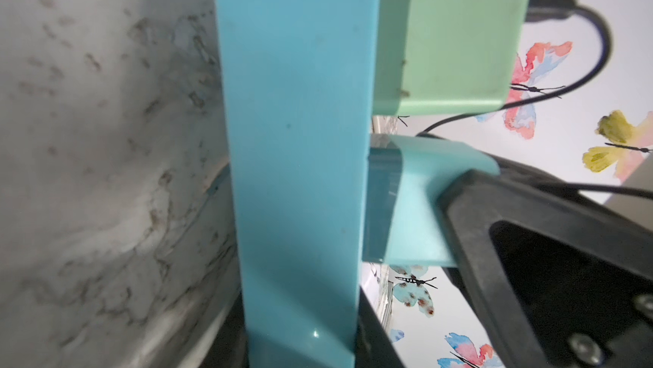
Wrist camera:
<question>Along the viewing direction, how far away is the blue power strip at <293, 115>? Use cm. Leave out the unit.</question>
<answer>5.1</answer>
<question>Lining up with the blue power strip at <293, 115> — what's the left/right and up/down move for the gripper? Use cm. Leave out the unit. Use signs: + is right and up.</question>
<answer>+0.0, +7.1</answer>
